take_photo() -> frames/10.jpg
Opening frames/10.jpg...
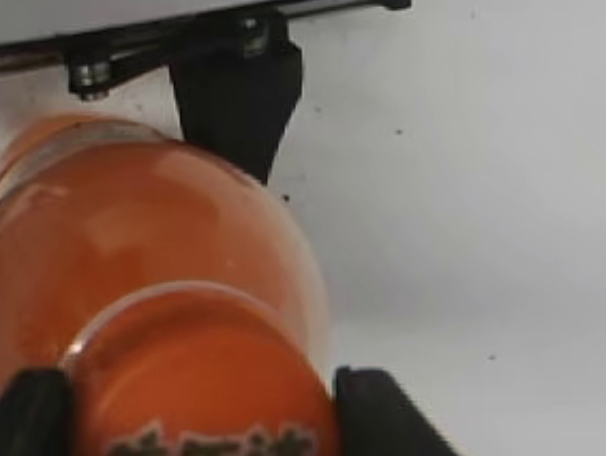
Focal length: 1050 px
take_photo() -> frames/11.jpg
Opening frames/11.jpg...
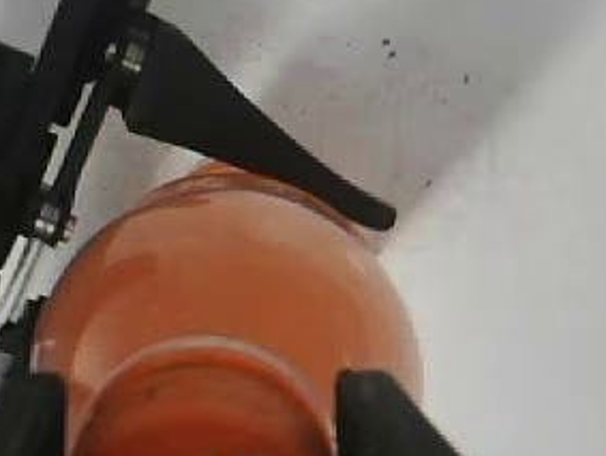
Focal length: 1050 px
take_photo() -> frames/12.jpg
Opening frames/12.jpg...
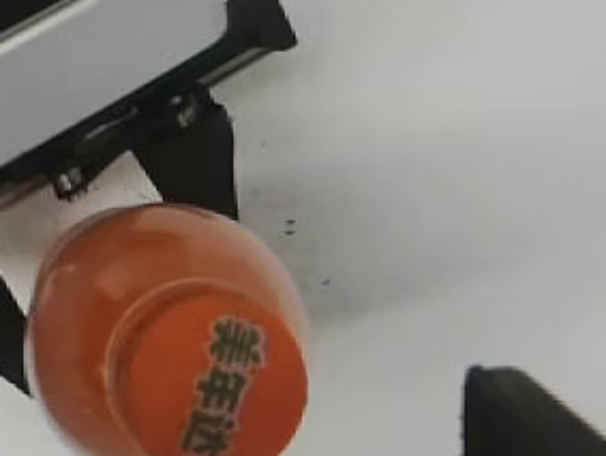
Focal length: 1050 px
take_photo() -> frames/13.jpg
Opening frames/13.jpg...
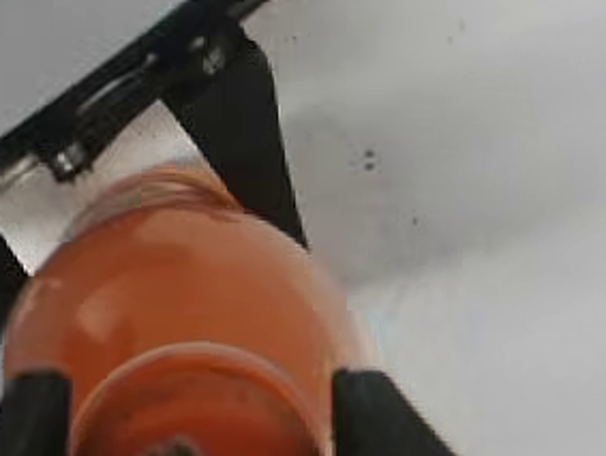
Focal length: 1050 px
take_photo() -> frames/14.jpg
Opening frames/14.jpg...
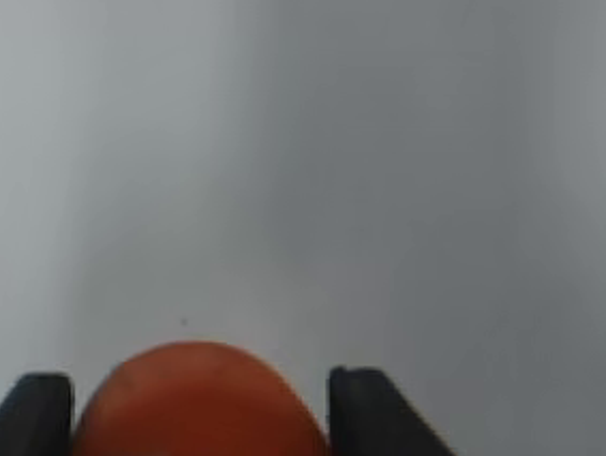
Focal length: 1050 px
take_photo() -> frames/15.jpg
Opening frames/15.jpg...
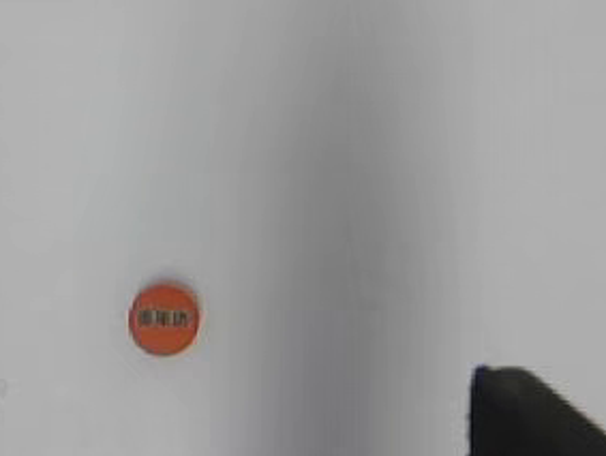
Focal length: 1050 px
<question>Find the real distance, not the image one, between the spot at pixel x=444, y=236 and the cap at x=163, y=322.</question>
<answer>12.3 centimeters</answer>
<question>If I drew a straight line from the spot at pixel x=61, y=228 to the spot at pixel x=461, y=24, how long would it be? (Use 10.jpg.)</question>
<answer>24.4 centimeters</answer>
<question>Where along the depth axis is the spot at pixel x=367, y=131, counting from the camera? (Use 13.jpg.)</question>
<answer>35.2 centimeters</answer>
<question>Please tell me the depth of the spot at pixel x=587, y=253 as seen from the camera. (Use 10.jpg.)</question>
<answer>38.9 centimeters</answer>
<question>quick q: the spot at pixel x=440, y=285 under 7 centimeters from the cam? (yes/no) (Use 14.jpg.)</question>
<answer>No</answer>
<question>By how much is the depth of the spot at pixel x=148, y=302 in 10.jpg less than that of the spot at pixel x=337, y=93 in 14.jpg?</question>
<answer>3.1 centimeters</answer>
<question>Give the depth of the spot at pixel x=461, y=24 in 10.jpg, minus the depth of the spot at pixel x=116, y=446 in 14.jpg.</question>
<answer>26.7 centimeters</answer>
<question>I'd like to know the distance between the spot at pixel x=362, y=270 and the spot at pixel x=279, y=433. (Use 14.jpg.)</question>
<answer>5.2 centimeters</answer>
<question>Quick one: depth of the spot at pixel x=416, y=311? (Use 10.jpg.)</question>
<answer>37.4 centimeters</answer>
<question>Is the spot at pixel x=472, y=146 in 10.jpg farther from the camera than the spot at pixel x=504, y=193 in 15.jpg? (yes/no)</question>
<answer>No</answer>
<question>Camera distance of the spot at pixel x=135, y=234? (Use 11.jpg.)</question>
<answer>15.7 centimeters</answer>
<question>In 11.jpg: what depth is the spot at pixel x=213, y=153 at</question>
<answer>22.2 centimeters</answer>
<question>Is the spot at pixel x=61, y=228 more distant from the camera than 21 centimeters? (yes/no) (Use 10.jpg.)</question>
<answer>No</answer>
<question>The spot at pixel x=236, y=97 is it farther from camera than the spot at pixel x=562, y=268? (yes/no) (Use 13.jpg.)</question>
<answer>No</answer>
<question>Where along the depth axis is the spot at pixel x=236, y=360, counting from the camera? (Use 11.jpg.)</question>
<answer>11.1 centimeters</answer>
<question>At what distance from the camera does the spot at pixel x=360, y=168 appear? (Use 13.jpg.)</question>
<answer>35.2 centimeters</answer>
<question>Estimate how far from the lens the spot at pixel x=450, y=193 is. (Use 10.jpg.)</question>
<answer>37.2 centimeters</answer>
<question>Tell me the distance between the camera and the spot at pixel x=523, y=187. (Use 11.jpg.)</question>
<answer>33.8 centimeters</answer>
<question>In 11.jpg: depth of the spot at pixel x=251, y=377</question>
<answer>10.9 centimeters</answer>
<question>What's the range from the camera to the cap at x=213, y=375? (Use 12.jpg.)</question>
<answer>16.2 centimeters</answer>
